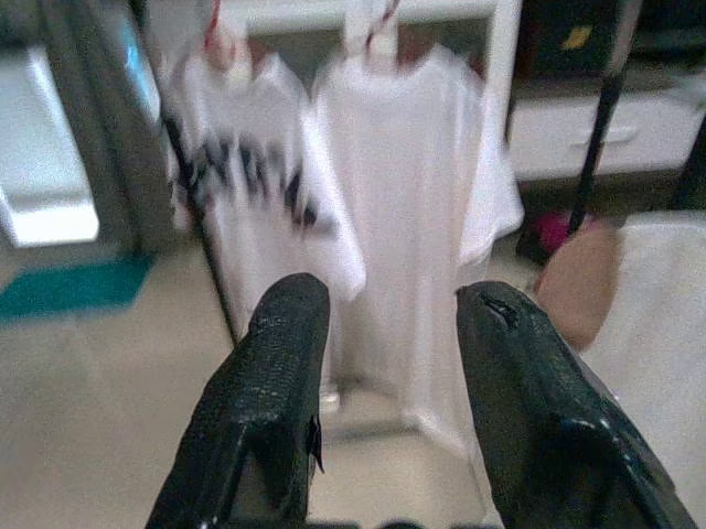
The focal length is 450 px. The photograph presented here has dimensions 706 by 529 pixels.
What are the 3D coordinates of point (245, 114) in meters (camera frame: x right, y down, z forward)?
(-0.155, -0.211, 0.628)

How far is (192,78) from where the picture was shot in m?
0.665

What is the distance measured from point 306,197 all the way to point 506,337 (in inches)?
21.73

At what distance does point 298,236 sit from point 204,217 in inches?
8.05

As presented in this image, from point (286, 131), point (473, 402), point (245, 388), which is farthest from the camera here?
point (286, 131)

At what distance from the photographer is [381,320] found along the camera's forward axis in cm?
92.7

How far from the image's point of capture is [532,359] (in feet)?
0.226

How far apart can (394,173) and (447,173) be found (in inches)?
3.91

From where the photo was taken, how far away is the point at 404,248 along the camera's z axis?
782mm

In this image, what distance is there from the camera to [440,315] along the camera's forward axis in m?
0.800

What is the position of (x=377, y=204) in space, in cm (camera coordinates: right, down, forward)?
(3.8, -10.3, 77.5)

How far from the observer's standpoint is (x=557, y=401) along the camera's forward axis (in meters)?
0.063

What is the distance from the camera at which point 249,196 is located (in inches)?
28.13

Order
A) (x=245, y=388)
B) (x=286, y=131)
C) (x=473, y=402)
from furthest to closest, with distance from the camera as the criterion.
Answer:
(x=286, y=131) > (x=473, y=402) > (x=245, y=388)

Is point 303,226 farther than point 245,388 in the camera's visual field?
Yes

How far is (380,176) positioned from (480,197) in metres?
0.192

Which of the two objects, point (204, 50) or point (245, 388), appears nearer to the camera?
point (245, 388)

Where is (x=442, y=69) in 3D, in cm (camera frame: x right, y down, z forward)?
(11.4, -25.6, 58.8)

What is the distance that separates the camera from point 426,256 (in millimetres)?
751

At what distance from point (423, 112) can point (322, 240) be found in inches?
9.07

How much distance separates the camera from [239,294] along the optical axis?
855 millimetres

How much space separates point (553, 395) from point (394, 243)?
733mm

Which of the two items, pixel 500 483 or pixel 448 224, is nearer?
pixel 500 483
